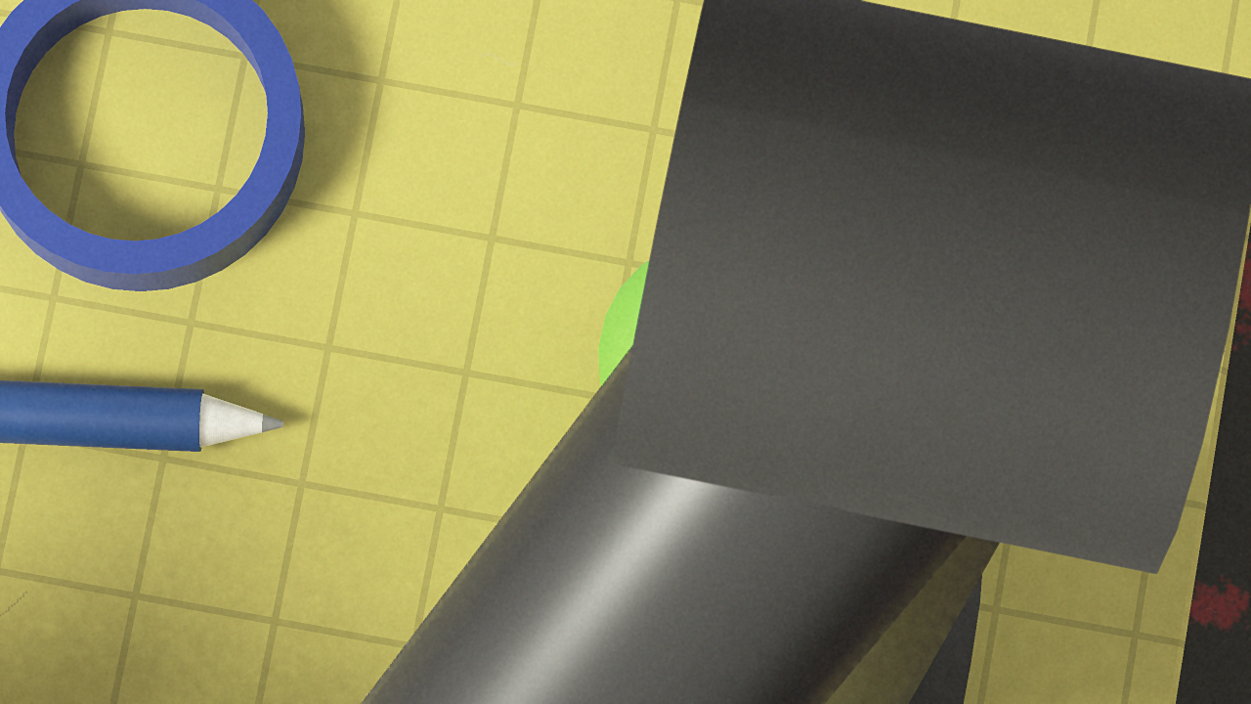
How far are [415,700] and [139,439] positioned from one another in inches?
19.96

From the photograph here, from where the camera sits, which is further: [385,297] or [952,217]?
[385,297]

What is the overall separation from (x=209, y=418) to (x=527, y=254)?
106mm

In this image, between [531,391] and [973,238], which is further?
[531,391]

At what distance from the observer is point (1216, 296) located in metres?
0.742

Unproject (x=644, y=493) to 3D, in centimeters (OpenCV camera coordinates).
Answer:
(0.3, 2.4, 79.1)

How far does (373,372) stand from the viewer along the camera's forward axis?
1352 millimetres

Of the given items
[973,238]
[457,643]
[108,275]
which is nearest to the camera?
[973,238]

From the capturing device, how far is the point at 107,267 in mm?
1331

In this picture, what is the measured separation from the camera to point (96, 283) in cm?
135.2

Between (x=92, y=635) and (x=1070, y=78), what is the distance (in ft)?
2.066

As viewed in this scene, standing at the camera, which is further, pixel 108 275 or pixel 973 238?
pixel 108 275

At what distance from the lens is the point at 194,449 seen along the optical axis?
1335 mm

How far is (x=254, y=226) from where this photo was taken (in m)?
1.338

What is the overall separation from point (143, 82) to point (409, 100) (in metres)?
0.079

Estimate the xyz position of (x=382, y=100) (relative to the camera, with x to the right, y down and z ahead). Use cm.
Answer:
(-7.2, -7.4, 136.8)

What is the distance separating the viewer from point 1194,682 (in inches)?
77.34

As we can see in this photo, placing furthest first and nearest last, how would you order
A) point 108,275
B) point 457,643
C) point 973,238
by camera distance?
1. point 108,275
2. point 457,643
3. point 973,238

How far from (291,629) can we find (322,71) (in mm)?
166

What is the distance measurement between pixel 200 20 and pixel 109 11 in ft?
0.088

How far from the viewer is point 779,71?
75.3 cm

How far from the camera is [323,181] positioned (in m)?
1.362

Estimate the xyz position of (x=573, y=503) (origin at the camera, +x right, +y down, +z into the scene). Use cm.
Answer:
(-0.9, 2.6, 80.4)
